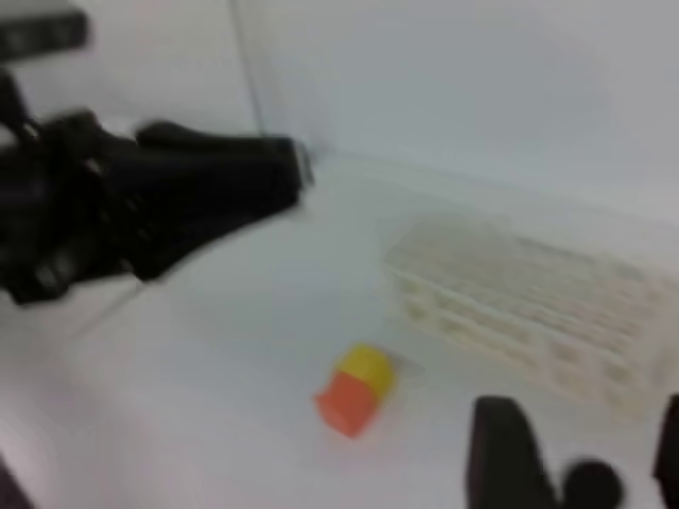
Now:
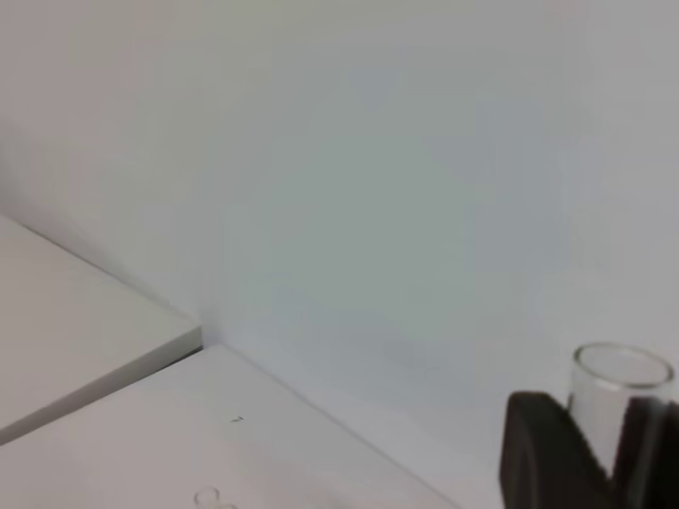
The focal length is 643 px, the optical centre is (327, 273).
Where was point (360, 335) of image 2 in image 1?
[445, 85]
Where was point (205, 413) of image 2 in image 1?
[335, 194]
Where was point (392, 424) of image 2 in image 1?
[488, 155]
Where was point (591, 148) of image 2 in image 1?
out of view
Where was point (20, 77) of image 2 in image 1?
out of view
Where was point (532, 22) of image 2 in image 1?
out of view
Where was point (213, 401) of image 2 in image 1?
[339, 186]
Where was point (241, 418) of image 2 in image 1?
[364, 191]
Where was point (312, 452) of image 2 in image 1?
[427, 198]
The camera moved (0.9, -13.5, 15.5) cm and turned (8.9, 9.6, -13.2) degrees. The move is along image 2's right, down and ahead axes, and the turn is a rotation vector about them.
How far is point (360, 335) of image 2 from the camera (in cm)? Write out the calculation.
Match in image 1: (445, 85)
Lens distortion: small
Without the rotation = (445, 85) rotated by (-8.9, -9.6, 13.2) degrees = (361, 210)
Parallax in y = 210 − 335 = -125 px
Pixels from centre = 210 − 273 = -63 px
Depth = (focal length × move down − pixels from centre × move ahead) / parallax = (643 × (-13.5) − (-63) × 15.5) / (-125) = (-8680.5 − (-976.5)) / (-125) = -7704 / (-125) = 61.6 cm
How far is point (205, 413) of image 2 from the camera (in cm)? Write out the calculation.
Match in image 1: (335, 194)
Lens distortion: small
Without the rotation = (335, 194) rotated by (-8.9, -9.6, 13.2) degrees = (234, 285)
Parallax in y = 285 − 413 = -128 px
Pixels from centre = 285 − 273 = 12 px
Depth = (focal length × move down − pixels from centre × move ahead) / parallax = (643 × (-13.5) − 12 × 15.5) / (-128) = (-8680.5 − 186) / (-128) = -8866.5 / (-128) = 69.3 cm
